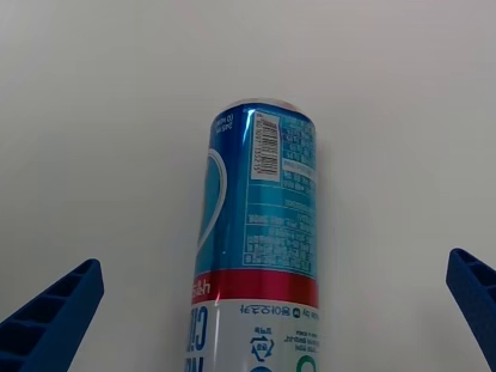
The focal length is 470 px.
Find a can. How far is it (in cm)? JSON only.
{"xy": [252, 342], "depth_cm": 16.5}
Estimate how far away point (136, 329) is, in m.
0.208
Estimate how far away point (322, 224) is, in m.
0.242
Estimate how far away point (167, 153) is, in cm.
25.2
